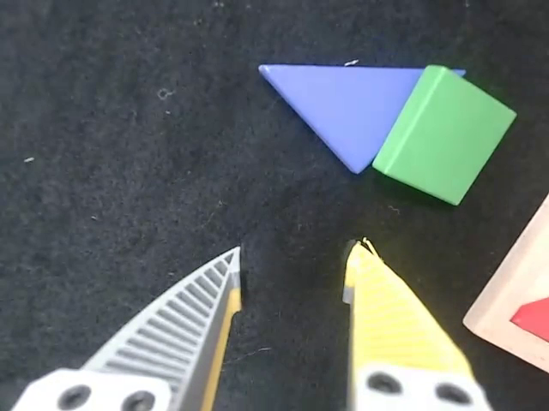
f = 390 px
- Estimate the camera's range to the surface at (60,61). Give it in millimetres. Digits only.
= 130
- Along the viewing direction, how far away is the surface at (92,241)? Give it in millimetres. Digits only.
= 143
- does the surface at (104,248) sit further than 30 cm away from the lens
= No
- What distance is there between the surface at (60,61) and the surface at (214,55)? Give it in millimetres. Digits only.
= 51
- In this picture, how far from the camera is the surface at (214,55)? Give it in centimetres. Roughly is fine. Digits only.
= 13
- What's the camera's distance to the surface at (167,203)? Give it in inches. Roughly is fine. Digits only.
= 6
